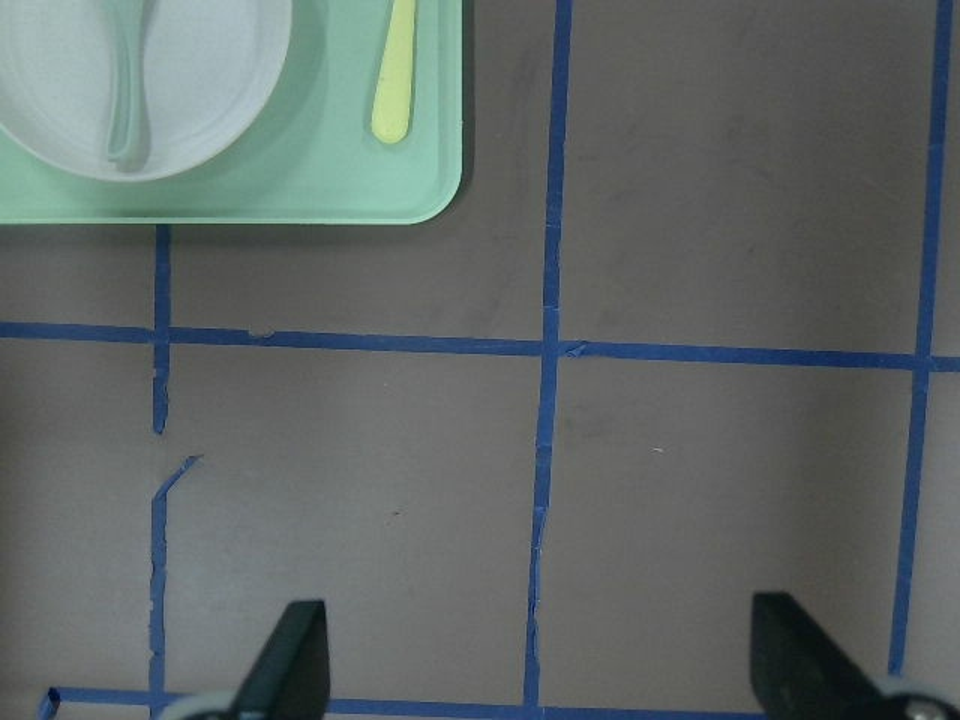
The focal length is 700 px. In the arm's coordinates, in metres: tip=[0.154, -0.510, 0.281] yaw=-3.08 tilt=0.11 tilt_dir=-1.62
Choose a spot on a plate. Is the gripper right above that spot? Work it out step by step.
Plate: at (215, 53)
Spot straight below the gripper: (501, 456)
Offset right in the image ~ -0.170 m
Offset up in the image ~ 0.252 m
Image right, in the arm's axes = (cos(yaw), sin(yaw)) = (cos(-3.08), sin(-3.08)) = (-0.998, -0.062)
Image up, in the arm's axes = (-sin(yaw), cos(yaw)) = (0.062, -0.998)
Move = offset right * image right + offset up * image up = -0.170 * (-0.998, -0.062) + 0.252 * (0.062, -0.998) = (0.185, -0.241) m
Goal = tip + move = (0.154, -0.510) + (0.185, -0.241) = (0.339, -0.751) m
Distance to move = sqrt(0.185**2 + (-0.241)**2) = 0.304 m
Lined up (within 0.02 m)? 0.304 >= 0.02, so no
